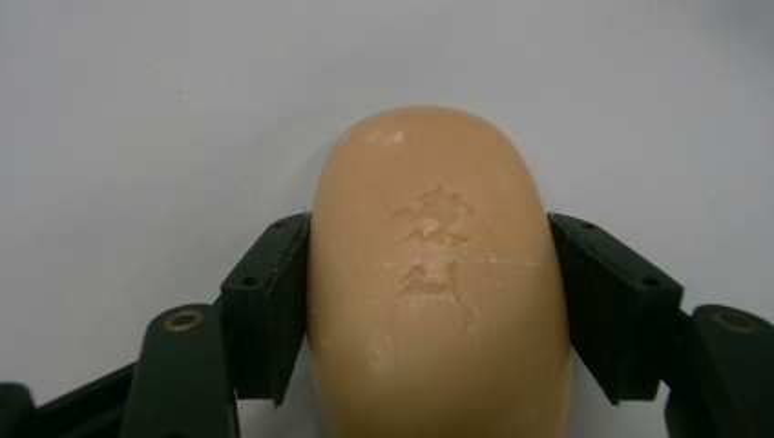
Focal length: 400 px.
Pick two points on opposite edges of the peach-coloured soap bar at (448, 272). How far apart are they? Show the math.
Real size ≈ 5.2 cm
Edges: (309, 272), (559, 272)
Size in the image = 559 - 309 = 250 px
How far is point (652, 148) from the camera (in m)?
0.122
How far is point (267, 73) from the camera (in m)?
0.136
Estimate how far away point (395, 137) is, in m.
0.090
